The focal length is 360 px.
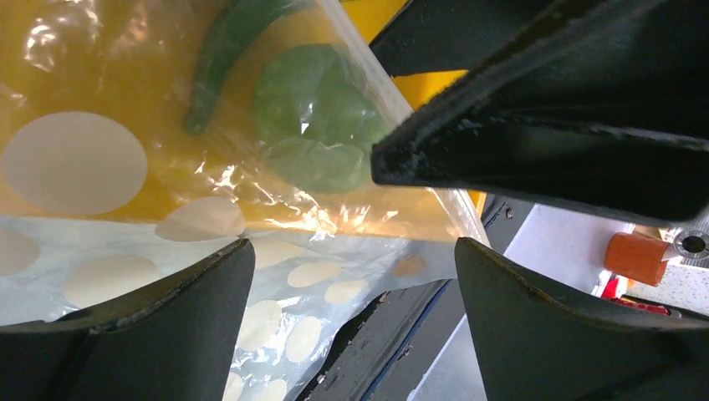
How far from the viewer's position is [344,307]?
253 mm

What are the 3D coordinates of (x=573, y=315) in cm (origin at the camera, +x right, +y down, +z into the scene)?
(4.4, 2.3, 7.2)

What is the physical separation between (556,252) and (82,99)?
22.44 inches

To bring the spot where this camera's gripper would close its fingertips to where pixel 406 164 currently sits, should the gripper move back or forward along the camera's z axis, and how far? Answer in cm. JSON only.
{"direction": "back", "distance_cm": 5.4}

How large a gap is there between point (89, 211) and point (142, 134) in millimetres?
38

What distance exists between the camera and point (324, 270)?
22.3 cm

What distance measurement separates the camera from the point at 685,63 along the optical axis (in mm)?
73

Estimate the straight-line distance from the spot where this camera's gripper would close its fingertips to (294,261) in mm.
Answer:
66

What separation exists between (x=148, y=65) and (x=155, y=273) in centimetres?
9.3

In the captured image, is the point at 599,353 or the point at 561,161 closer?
the point at 599,353

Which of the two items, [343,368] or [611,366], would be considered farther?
[343,368]

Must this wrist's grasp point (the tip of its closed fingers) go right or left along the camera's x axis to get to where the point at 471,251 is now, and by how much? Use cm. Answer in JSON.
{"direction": "right", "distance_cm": 4.3}

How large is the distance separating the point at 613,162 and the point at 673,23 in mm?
33

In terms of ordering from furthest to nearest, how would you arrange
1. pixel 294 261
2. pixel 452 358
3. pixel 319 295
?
pixel 452 358, pixel 319 295, pixel 294 261

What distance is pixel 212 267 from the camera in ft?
0.354

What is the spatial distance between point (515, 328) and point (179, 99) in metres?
0.157

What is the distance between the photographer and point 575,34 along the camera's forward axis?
0.068m

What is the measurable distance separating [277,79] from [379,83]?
0.161ft

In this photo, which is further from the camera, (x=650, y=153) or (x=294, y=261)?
(x=294, y=261)

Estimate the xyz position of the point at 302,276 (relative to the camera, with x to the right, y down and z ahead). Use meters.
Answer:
(-0.033, 0.045, 0.214)

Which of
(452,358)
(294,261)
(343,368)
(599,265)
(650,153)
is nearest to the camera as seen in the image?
(650,153)

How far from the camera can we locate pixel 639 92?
0.078m

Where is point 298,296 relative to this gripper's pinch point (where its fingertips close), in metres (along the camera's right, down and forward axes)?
(-0.034, 0.039, 0.069)

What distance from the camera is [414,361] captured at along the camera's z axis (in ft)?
1.092

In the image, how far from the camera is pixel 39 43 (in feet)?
0.417

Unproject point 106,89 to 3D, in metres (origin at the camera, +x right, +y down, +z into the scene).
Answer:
(-0.100, -0.044, 0.142)

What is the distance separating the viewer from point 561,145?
88 mm
